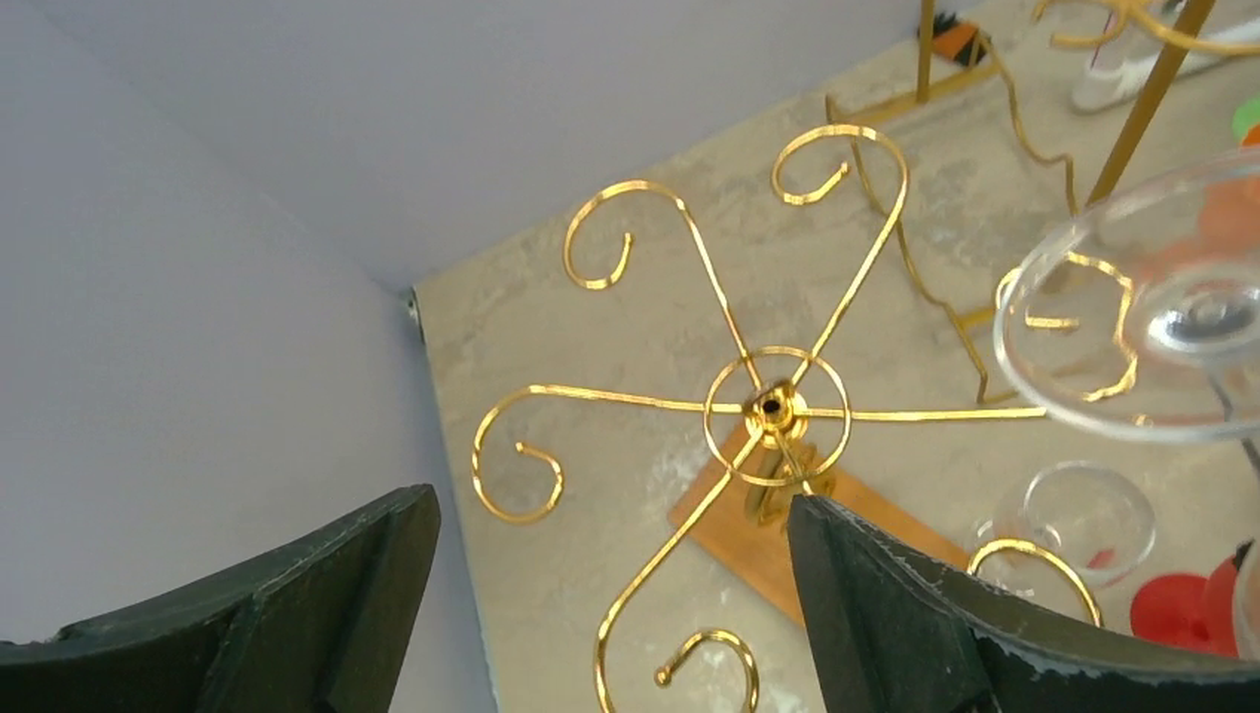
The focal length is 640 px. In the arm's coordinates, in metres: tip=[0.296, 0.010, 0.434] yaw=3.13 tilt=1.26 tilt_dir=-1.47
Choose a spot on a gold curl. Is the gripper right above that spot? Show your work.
Gold curl: at (1183, 40)
Where the gripper would land: (783, 584)
Gap right in the image ≈ 0.217 m
Gap up in the image ≈ 0.202 m
Image right, in the arm's axes = (cos(yaw), sin(yaw)) = (cos(3.13), sin(3.13)) = (-1.000, 0.012)
Image up, in the arm's axes = (-sin(yaw), cos(yaw)) = (-0.012, -1.000)
Move = gap right * image right + gap up * image up = 0.217 * (-1.000, 0.012) + 0.202 * (-0.012, -1.000) = (-0.219, -0.199) m
New position = tip + move = (0.296, 0.010) + (-0.219, -0.199) = (0.077, -0.189) m
Distance to move = sqrt((-0.219)^2 + (-0.199)^2) = 0.296 m
Lined up (within 0.02 m)? 0.296 >= 0.02, so no
